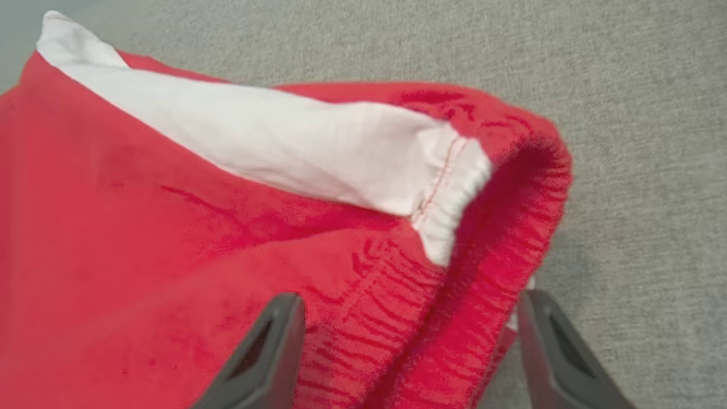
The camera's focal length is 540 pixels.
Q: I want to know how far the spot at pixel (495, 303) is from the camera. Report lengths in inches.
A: 4.4 inches.
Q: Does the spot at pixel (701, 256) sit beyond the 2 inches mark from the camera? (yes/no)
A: Yes.
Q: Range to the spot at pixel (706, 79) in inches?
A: 6.2 inches.
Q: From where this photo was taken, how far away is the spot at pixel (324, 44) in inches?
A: 9.3 inches.
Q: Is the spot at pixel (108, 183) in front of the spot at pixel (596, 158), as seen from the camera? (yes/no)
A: No.
